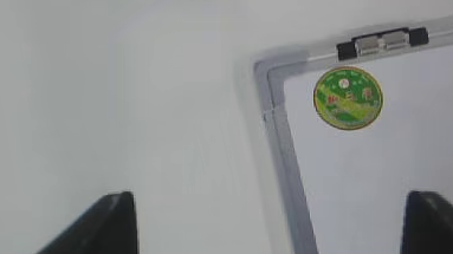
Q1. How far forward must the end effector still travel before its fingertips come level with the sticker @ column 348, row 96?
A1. 12.5 inches.

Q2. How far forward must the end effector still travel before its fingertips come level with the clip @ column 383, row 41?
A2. 13.7 inches.

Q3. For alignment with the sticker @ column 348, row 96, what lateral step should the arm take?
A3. Right: 2.6 inches.

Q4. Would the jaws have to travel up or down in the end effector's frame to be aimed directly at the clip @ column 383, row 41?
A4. Down.

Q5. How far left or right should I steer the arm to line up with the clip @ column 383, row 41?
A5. Right: 3.8 inches.

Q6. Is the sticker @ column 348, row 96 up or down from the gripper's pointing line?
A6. Down.

